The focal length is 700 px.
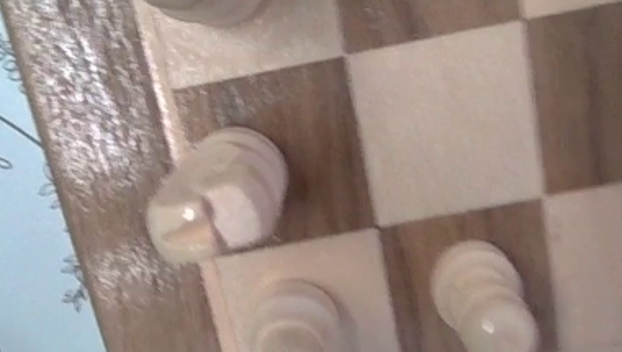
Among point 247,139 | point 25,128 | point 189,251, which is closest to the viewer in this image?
point 189,251

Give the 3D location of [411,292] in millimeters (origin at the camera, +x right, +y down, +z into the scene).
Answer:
(19, 22, 128)

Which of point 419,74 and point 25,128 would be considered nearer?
point 419,74

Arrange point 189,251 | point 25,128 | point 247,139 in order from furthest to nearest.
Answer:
point 25,128 → point 247,139 → point 189,251

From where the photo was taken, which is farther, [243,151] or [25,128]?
[25,128]

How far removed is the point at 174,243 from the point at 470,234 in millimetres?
59

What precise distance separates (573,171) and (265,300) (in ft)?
0.20

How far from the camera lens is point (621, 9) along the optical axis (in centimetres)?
11.6

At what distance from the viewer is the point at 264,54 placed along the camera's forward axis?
0.397 feet

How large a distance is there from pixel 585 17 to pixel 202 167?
0.07m

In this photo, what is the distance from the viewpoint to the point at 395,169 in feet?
0.41

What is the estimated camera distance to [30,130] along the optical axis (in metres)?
0.15

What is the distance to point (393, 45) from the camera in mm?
119

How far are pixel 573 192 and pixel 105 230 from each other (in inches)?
3.33

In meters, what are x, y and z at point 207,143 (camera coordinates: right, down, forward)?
(-0.017, -0.005, 0.115)

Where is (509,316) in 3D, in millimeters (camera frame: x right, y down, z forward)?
(29, 21, 101)

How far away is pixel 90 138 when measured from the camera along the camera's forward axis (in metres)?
0.12

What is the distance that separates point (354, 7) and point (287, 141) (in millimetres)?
25

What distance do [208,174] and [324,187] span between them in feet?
0.11

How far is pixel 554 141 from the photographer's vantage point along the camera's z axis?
12.1cm

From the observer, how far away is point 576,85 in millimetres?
119

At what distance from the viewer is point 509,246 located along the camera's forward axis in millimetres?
126

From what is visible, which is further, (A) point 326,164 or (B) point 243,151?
(A) point 326,164
